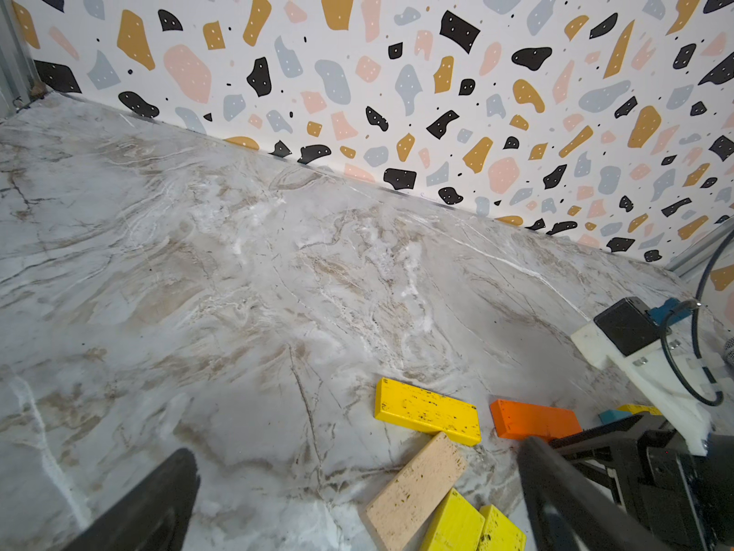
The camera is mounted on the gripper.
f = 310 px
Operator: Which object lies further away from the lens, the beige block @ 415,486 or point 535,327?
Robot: point 535,327
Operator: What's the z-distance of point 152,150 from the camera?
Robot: 36.3 cm
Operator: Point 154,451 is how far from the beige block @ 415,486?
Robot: 17.6 cm
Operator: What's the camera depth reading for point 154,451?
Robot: 18.3 cm
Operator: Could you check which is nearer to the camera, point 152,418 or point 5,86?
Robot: point 152,418
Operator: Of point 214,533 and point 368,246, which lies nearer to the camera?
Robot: point 214,533
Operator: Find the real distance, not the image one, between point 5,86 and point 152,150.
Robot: 19.4 cm
